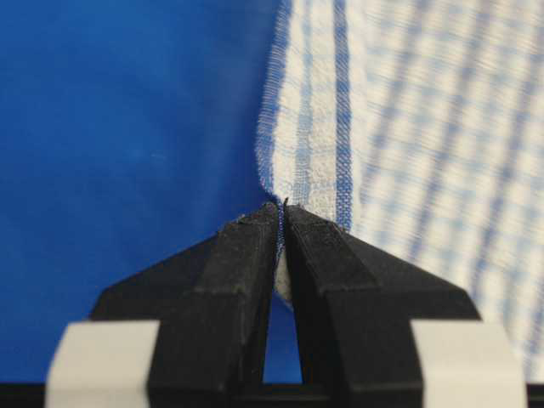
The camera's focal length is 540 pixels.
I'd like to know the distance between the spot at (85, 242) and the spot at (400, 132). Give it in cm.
approximately 13.7 cm
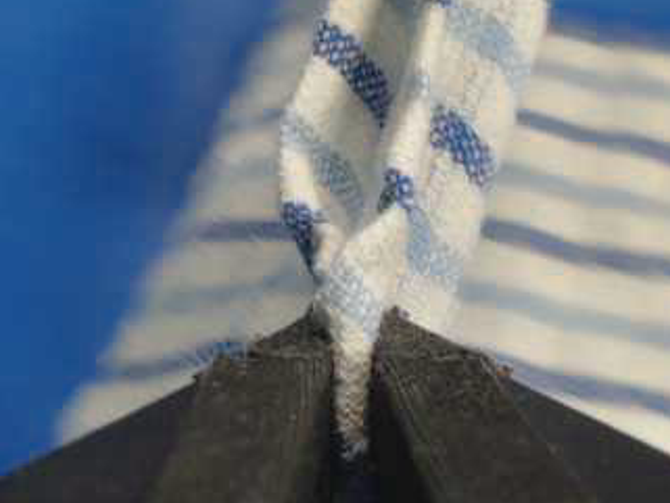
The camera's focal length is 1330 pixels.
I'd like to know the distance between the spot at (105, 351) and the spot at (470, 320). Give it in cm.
approximately 7.3 cm
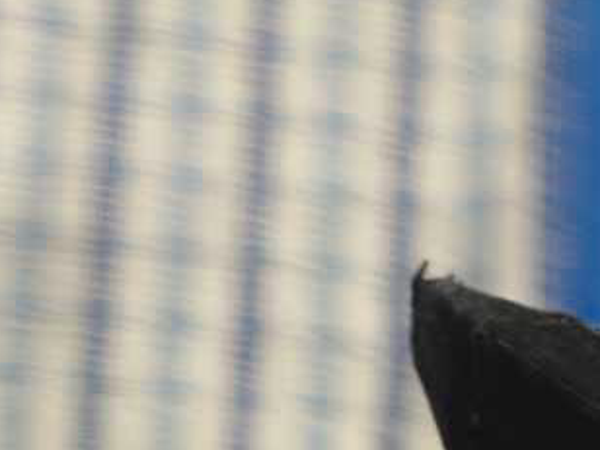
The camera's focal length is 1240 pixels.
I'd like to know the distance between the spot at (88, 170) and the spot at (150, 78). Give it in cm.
approximately 2.2 cm
